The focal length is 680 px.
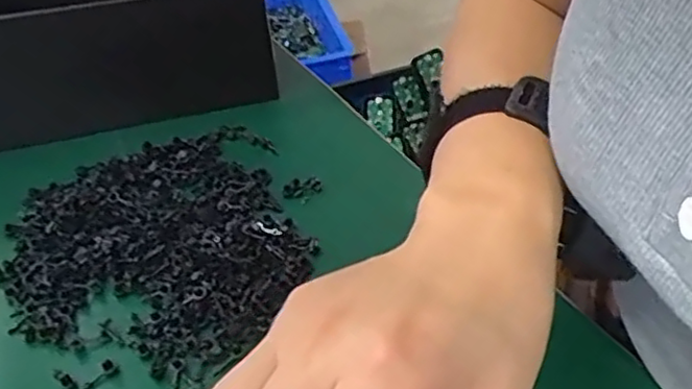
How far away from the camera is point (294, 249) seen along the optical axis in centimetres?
35.4

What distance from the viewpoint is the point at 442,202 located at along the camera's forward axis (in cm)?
24.5

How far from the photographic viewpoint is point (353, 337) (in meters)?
0.18

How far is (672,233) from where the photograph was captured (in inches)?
7.21

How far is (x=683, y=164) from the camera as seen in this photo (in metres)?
0.18

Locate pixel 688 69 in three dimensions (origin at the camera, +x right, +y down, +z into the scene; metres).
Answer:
(0.094, -0.034, 0.182)

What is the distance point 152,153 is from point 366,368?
29.9 centimetres

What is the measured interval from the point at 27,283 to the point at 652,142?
29.7cm

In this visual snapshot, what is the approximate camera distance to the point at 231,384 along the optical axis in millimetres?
196

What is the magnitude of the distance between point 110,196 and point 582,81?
0.28 metres

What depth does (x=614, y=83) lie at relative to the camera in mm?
206

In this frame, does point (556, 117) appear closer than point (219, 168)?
Yes

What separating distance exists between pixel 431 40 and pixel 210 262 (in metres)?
2.38

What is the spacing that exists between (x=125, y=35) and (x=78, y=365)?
24.7 centimetres

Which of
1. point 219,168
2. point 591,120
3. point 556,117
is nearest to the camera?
point 591,120

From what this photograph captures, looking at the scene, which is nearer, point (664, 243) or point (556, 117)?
point (664, 243)

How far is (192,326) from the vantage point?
0.32m

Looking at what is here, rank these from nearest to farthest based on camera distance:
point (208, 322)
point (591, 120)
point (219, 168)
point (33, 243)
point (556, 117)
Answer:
point (591, 120) → point (556, 117) → point (208, 322) → point (33, 243) → point (219, 168)

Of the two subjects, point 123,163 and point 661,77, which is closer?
point 661,77

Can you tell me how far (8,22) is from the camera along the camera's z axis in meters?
0.42

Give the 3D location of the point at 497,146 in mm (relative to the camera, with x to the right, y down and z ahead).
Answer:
(57, -18, 254)

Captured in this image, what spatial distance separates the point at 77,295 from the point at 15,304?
3.0 centimetres

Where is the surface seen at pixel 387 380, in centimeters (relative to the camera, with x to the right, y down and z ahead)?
(1.1, 4.7, 16.8)
